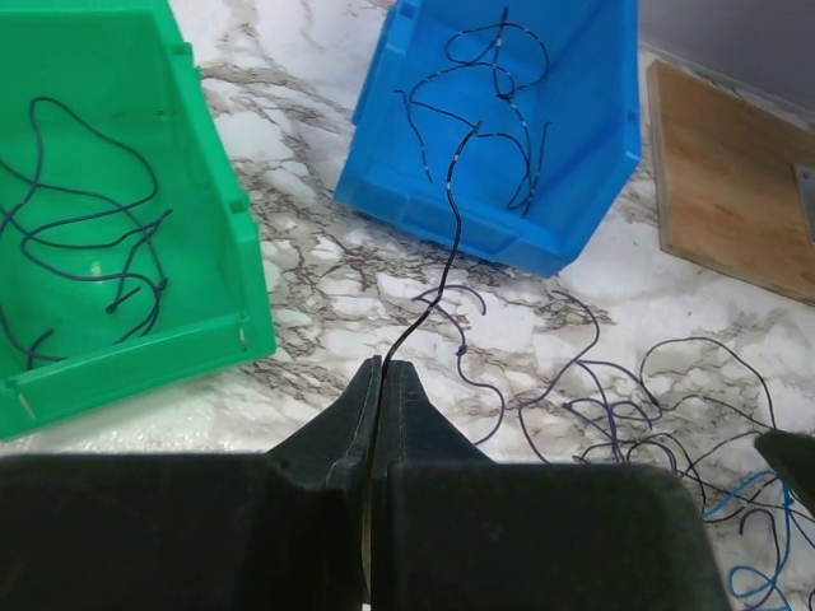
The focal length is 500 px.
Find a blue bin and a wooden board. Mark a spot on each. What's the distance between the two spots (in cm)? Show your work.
Blue bin: pixel (587, 96), depth ≈ 33.6 cm
Wooden board: pixel (726, 158), depth ≈ 47.9 cm
Gap in the image plane ≈ 18.6 cm
Depth gap = 47.9 - 33.6 = 14.3 cm
Straight-line distance = √(gap in the image plane² + depth gap²) = √(18.6² + 14.3²) = 23.5 cm
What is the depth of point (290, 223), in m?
0.314
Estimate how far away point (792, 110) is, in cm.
58.6
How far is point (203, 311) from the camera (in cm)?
27.4
